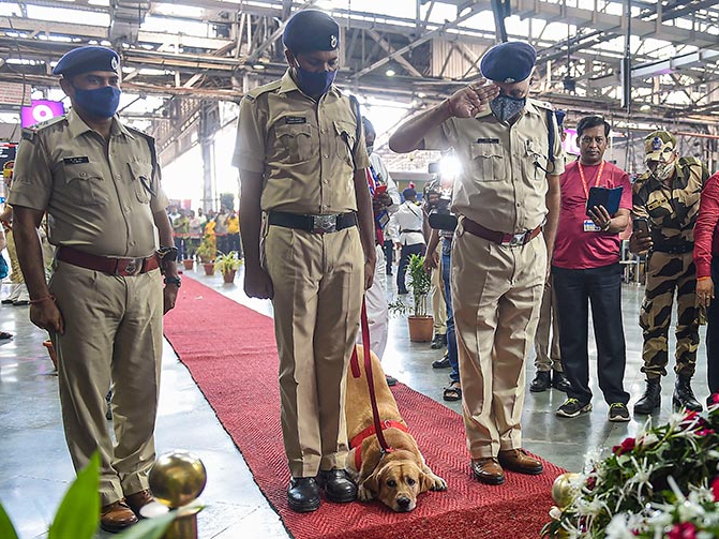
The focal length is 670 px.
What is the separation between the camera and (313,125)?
2.54 m

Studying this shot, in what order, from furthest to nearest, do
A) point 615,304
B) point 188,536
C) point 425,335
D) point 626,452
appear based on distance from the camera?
point 425,335 > point 615,304 > point 626,452 > point 188,536

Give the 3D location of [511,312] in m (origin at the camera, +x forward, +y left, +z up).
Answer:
(2.92, -0.67, -0.19)

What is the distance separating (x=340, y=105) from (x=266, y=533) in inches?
64.4

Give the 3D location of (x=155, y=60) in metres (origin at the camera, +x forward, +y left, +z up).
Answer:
(11.10, 3.40, 3.49)

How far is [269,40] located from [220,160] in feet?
32.6

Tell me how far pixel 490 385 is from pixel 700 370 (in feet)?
9.57

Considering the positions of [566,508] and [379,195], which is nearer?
[566,508]

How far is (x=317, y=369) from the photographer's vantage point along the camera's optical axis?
2.66 m

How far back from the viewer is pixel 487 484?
2.77 m

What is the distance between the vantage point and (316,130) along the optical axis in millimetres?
2539

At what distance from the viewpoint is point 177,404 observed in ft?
13.7

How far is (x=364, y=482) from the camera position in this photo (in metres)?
2.62

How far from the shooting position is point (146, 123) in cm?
2365

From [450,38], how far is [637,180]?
811 cm

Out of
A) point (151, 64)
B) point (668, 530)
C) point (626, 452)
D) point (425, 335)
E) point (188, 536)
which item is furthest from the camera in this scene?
point (151, 64)

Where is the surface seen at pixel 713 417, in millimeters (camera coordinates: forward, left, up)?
(1247, -663, -277)

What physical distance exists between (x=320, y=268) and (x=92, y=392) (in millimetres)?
957

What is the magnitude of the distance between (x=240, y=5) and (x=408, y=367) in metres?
6.26

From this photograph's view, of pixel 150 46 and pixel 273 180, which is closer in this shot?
pixel 273 180

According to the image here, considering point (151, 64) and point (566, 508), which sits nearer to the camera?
point (566, 508)

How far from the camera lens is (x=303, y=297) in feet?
8.34

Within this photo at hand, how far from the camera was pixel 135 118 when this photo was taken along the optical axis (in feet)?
67.6
